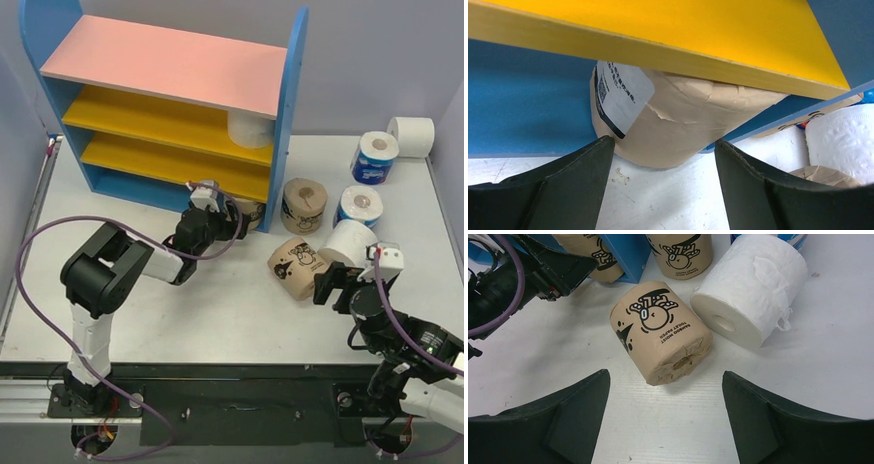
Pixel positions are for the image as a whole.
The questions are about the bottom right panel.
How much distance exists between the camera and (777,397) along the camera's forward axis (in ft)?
0.31

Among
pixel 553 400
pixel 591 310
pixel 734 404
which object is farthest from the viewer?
pixel 591 310

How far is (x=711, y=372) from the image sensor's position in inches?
12.39

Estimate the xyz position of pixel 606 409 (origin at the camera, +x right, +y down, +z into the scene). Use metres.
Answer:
(-0.103, 0.099, 0.340)

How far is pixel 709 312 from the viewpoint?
0.27 metres

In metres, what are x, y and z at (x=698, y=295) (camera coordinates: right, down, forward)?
(0.035, -0.065, 0.254)

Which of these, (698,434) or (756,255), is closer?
(756,255)

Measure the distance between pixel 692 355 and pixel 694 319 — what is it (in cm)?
4.9

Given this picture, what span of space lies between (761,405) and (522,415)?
89mm

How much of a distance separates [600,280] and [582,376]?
0.18 metres

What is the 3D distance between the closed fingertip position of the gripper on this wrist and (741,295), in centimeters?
13.4

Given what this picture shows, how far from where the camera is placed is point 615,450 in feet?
1.03

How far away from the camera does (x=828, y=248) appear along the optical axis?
32.6 cm

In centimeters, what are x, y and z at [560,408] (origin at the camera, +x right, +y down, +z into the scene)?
(-4.3, 2.3, 8.0)

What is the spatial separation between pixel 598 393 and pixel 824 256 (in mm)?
390

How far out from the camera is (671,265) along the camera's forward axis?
343 millimetres

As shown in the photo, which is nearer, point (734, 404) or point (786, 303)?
point (734, 404)

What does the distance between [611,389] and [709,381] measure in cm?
16.2

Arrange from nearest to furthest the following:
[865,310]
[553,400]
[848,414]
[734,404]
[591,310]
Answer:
[553,400] < [734,404] < [848,414] < [865,310] < [591,310]

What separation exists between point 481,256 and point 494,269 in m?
0.39

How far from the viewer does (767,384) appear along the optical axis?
0.29 m

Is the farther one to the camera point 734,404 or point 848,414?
point 848,414

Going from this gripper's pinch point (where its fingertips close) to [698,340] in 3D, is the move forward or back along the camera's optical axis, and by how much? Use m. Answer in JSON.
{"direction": "forward", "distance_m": 0.099}

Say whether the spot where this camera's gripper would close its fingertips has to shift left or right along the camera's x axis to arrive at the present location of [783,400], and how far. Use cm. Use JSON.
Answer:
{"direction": "right", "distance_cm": 5.3}

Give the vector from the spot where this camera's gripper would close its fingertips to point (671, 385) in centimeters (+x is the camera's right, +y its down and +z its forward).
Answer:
(0.6, 3.9, 17.5)

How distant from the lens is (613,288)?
41.5 cm

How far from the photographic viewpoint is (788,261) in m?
0.23
